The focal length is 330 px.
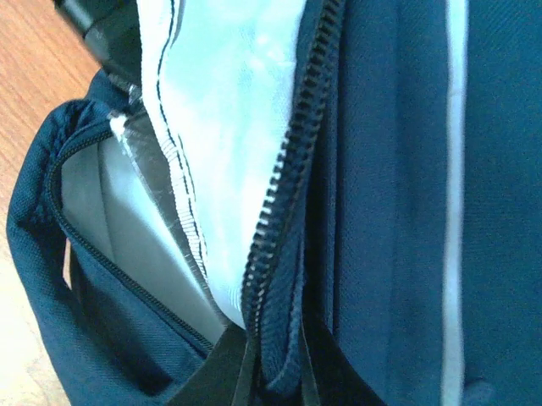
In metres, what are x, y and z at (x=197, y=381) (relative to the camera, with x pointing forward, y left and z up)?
(0.054, 0.012, -0.029)

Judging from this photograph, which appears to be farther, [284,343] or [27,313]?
[27,313]

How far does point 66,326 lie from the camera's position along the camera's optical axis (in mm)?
133

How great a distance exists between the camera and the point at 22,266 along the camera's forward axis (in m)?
0.131

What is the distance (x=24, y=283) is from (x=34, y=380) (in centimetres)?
7.6

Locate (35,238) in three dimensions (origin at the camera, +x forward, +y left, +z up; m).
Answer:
(0.134, 0.096, -0.015)

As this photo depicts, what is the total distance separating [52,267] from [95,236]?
24 mm

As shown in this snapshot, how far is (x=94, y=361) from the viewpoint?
13.3cm

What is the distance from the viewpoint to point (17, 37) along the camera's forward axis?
192mm

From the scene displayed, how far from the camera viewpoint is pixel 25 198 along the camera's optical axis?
0.134 meters

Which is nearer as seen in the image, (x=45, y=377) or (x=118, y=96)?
(x=118, y=96)

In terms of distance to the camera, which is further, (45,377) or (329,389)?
(45,377)

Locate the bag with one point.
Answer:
(398,204)

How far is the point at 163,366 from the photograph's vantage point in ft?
0.478

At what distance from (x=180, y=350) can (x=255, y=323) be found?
0.297 ft

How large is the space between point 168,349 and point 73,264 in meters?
0.061

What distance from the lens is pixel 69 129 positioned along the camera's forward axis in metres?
0.144

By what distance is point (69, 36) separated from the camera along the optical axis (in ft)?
0.650
